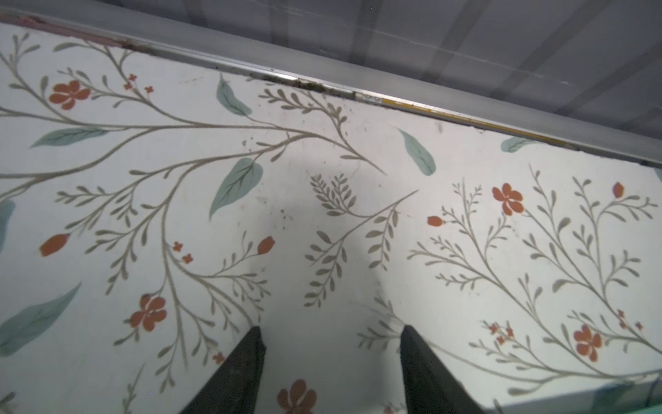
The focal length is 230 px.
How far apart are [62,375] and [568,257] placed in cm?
24.2

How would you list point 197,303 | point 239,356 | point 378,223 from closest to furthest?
point 239,356 → point 197,303 → point 378,223

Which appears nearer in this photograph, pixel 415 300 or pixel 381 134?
pixel 415 300

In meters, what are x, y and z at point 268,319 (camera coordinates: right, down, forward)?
(-0.028, 0.046, 0.102)

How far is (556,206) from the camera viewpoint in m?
0.14

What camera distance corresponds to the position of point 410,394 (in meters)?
0.08

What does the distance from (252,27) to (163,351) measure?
0.606ft

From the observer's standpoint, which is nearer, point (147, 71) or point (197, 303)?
point (197, 303)

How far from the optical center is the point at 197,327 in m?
0.10

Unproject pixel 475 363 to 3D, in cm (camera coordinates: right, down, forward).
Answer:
(6.8, 6.8, 10.9)

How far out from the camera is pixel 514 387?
10.8 cm

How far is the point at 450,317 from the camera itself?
4.44 inches

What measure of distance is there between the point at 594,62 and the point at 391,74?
0.419 ft

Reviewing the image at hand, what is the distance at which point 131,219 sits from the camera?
10.6 centimetres

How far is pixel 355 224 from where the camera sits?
0.391 feet

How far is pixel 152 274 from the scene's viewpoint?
10.1 cm

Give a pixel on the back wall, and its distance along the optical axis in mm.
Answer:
(465, 35), 147 mm

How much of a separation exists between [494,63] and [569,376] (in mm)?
177
